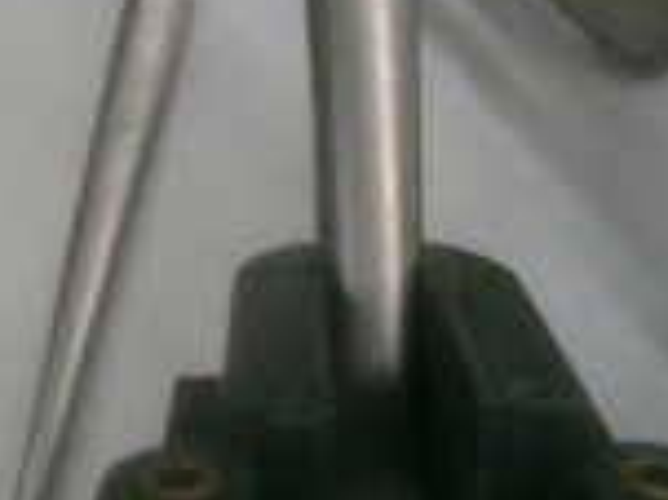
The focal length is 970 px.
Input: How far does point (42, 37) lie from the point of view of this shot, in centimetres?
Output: The range from the camera to point (42, 37) is 19.5 centimeters.
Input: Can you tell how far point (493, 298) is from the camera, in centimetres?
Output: The camera sees point (493, 298) at a depth of 8.6 centimeters.
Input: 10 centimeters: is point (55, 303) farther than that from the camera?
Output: yes
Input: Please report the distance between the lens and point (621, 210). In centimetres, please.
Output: The picture puts point (621, 210) at a depth of 19.1 centimeters.
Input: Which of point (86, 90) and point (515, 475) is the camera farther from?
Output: Of point (86, 90) and point (515, 475), the camera is farther from point (86, 90).
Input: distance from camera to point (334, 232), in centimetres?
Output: Point (334, 232) lies at roughly 8.7 centimeters from the camera.
